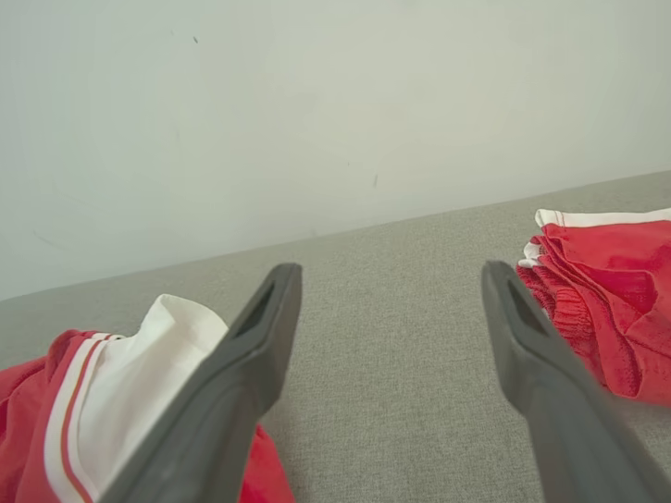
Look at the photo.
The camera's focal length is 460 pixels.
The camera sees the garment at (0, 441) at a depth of 28.5 centimeters.
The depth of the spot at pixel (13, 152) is 73.6 centimeters.
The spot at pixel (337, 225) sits 71.2 centimeters from the camera.
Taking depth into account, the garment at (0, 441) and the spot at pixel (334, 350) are 20.1 centimeters apart.
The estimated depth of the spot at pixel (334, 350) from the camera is 34.5 centimeters.
